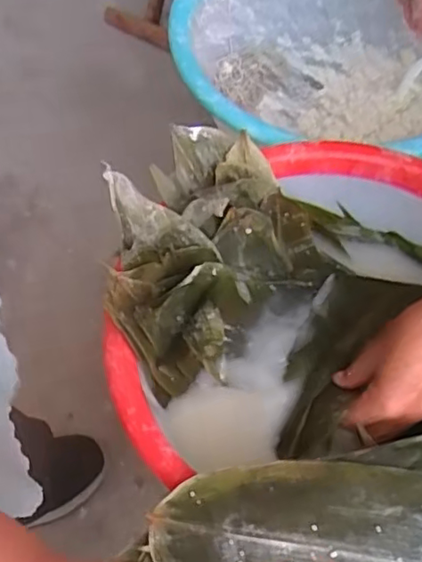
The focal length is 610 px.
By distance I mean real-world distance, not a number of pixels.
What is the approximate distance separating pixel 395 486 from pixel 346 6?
2.072 feet

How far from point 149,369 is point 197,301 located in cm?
8.6

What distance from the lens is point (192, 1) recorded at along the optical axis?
69.5cm

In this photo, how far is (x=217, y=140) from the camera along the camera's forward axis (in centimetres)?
50.7

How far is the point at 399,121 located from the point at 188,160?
294mm

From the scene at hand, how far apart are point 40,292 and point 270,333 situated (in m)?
0.528

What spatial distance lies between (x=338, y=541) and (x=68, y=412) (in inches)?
20.54

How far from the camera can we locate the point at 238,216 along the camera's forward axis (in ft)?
1.697

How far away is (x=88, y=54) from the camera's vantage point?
4.336 ft

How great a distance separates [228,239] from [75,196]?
0.533 metres

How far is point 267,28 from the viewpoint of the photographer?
2.674 ft

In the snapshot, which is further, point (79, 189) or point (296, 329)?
point (79, 189)

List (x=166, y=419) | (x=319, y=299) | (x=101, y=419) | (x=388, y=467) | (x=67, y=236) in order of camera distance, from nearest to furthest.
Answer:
1. (x=388, y=467)
2. (x=166, y=419)
3. (x=319, y=299)
4. (x=101, y=419)
5. (x=67, y=236)

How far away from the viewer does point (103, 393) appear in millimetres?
821

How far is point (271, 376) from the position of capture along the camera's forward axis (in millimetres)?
528

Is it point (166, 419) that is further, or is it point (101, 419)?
point (101, 419)

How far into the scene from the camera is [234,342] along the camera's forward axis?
54.0 cm

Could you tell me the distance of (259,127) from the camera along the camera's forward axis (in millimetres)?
614

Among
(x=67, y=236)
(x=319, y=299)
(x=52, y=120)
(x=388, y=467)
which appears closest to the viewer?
(x=388, y=467)

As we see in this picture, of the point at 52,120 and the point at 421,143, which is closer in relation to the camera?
the point at 421,143

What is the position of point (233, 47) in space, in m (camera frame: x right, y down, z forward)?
(0.028, -0.286, 0.802)

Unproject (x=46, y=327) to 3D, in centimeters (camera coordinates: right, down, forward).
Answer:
(-24.9, 7.2, 92.1)

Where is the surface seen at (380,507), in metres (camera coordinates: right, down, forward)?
(0.112, 0.150, 0.387)
